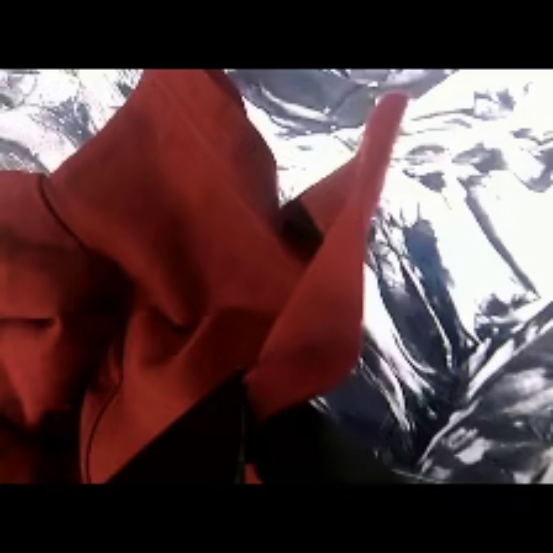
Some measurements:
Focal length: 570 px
The spot at pixel x=376, y=290: less than 4 inches from camera? True or false? False
The spot at pixel x=248, y=201: less than 5 inches from camera? True or false? False
The spot at pixel x=339, y=129: less than 10 inches from camera? True or false? True
The spot at pixel x=359, y=420: less than 24 inches from camera? True or false? True
The spot at pixel x=455, y=109: less than 4 inches from camera? True or false? False
The spot at pixel x=470, y=122: less than 9 inches from camera? True or false? True
What's the z-distance of the spot at pixel x=522, y=225 from the camera in inches? 7.4
Please determine how far apart the spot at pixel x=339, y=129 and the spot at pixel x=376, y=290 are. [inches] 2.5
